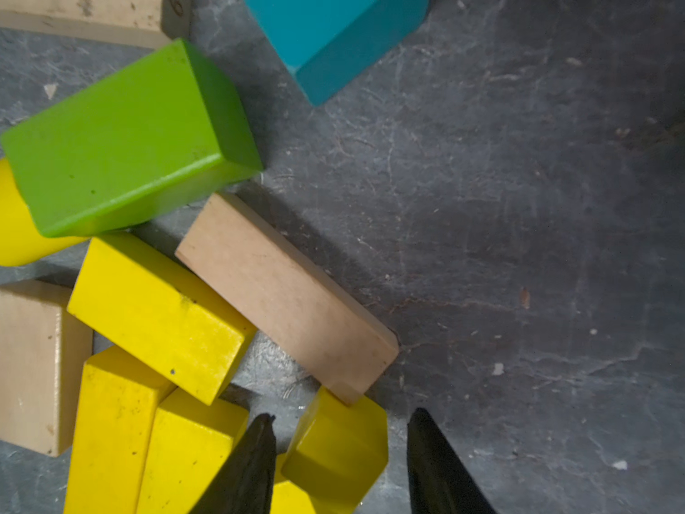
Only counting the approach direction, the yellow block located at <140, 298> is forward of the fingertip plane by 1.0in.
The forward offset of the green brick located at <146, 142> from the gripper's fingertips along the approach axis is 0.9in.
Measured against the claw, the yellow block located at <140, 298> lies left.
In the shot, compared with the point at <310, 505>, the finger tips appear higher.
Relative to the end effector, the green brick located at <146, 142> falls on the left.
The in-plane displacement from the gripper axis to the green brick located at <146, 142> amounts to 2.0in to the left and 3.1in up.
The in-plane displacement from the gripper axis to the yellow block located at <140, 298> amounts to 2.7in to the left and 1.3in up.
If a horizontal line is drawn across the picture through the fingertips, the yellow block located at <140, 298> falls above it.
